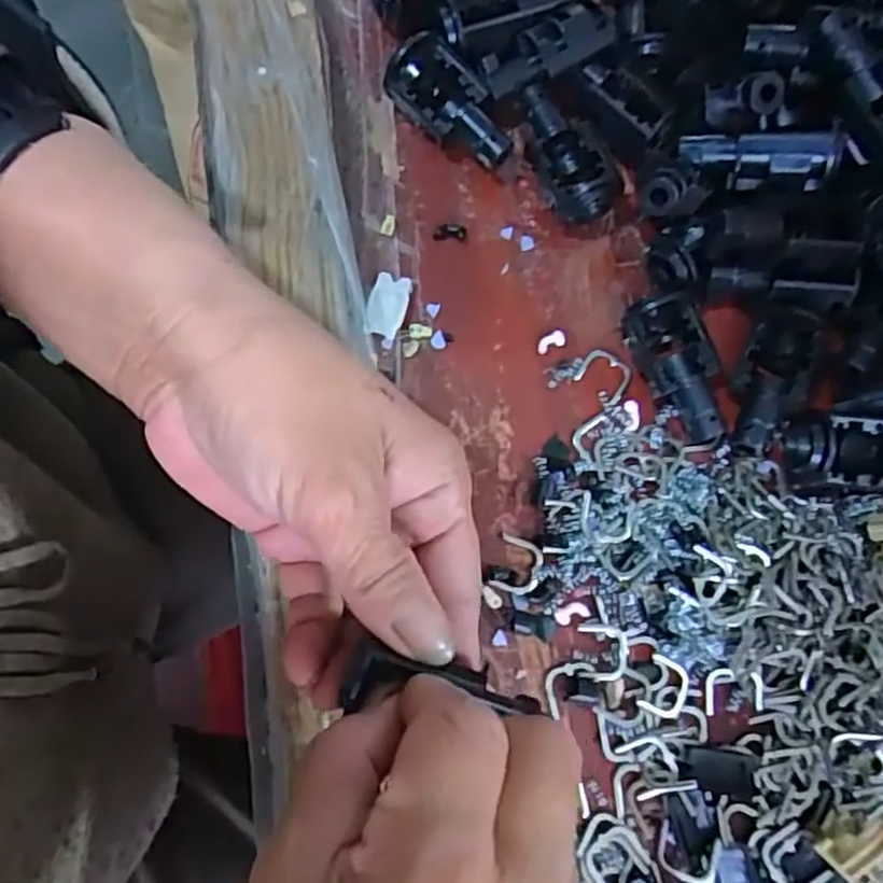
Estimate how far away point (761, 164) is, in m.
0.257
